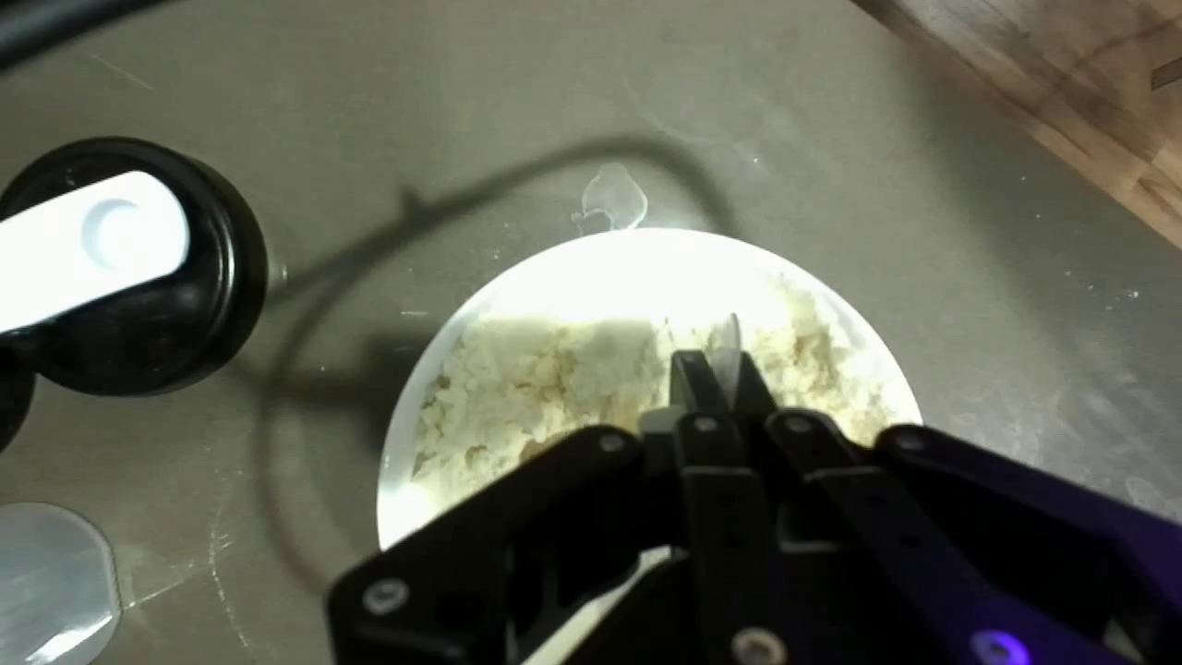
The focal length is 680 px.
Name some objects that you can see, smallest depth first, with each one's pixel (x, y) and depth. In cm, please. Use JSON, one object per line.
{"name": "white plate", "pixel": [625, 272], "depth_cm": 19.0}
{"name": "white rice", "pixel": [513, 383], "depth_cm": 19.4}
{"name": "white plastic handle", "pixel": [82, 246], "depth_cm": 21.8}
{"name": "black round container", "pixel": [169, 332], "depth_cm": 24.4}
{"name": "clear plastic lid", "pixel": [60, 602], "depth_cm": 26.0}

